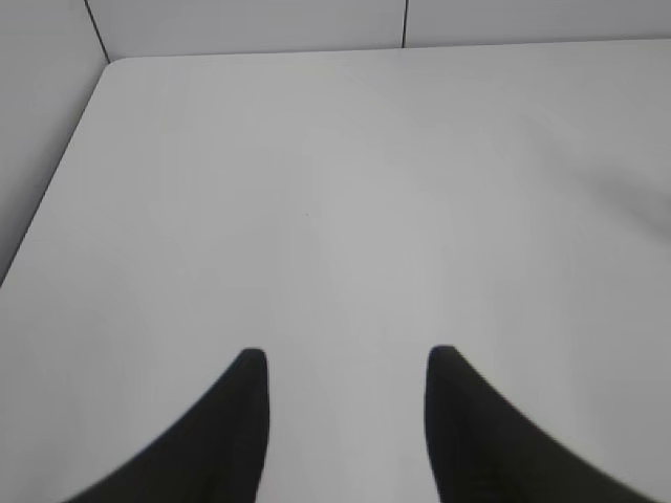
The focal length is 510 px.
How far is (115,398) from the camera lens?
366 mm

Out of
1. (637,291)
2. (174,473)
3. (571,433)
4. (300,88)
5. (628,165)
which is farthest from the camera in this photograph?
(300,88)

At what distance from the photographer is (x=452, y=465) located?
0.098m

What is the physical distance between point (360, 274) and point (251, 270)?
0.093 meters

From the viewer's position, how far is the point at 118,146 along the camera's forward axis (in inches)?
21.98

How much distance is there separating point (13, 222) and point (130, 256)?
0.131 meters

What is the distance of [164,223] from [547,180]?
36.9 centimetres

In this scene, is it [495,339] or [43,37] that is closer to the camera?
[495,339]

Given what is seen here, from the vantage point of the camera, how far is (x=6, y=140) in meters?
0.482

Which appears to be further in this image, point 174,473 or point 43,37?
point 43,37

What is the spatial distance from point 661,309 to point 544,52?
38.8 centimetres

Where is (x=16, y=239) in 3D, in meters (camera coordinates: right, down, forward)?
(-0.302, 0.005, 0.493)

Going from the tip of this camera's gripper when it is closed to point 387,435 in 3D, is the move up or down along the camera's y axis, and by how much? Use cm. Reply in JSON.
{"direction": "down", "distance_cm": 9.8}

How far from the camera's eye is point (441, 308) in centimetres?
41.0

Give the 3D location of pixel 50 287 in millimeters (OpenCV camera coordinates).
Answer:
(-237, 44, 433)

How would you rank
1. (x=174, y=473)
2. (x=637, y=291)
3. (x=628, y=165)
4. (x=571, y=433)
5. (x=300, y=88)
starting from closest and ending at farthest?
(x=174, y=473)
(x=571, y=433)
(x=637, y=291)
(x=628, y=165)
(x=300, y=88)

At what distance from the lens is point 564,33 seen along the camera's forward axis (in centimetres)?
68.3

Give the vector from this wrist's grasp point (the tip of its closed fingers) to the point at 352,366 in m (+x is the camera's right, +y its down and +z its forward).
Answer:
(0.010, 0.061, 0.258)

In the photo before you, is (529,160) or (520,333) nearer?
(520,333)

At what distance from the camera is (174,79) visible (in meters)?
0.647

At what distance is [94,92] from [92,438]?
1.431 feet

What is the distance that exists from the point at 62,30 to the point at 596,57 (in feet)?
2.083

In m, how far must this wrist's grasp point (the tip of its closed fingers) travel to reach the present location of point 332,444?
0.244

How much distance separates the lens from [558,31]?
0.681m

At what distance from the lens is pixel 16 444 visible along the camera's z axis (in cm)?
34.6

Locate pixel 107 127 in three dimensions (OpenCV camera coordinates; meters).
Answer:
(-0.255, -0.120, 0.582)

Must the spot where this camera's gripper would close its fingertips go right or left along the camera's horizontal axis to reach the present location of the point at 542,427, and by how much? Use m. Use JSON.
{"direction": "right", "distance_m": 0.135}
